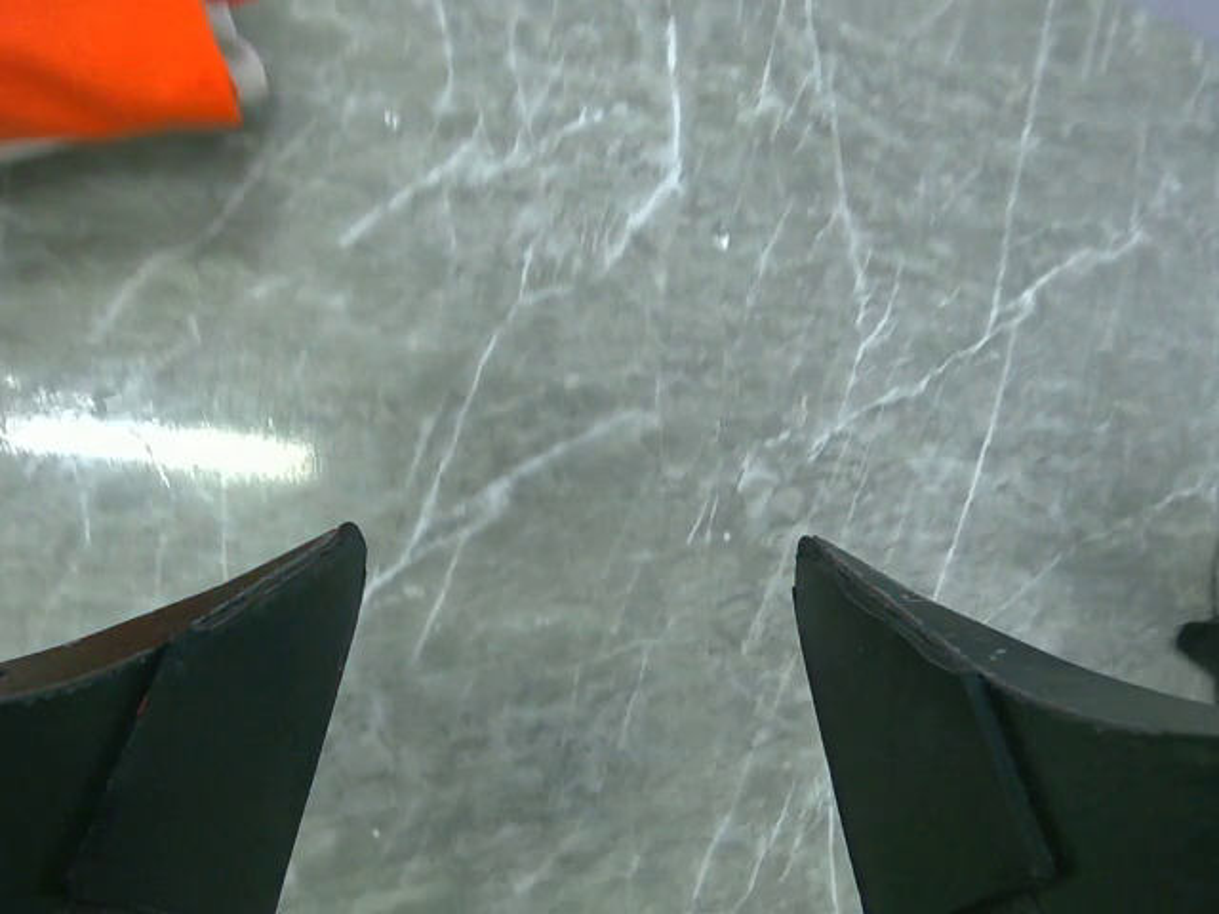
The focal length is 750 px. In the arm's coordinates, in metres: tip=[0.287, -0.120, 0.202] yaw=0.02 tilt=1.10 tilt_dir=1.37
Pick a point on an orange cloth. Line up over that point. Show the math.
Orange cloth: pixel (90, 67)
Spot straight below the gripper: (417, 570)
Offset right in the picture ≈ -0.118 m
Offset up in the picture ≈ 0.139 m
Picture right, in the arm's axes = (cos(yaw), sin(yaw)) = (cos(0.02), sin(0.02)) = (1.000, 0.020)
Picture up, in the arm's axes = (-sin(yaw), cos(yaw)) = (-0.020, 1.000)
Move = offset right · picture right + offset up · picture up = -0.118 · (1.000, 0.020) + 0.139 · (-0.020, 1.000) = (-0.121, 0.137) m
Target = tip + move = (0.287, -0.120) + (-0.121, 0.137) = (0.166, 0.017) m
Length of the move = √((-0.121)² + 0.137²) = 0.183 m
Lined up before moving (within 0.02 m)? 0.183 ≥ 0.02, so no
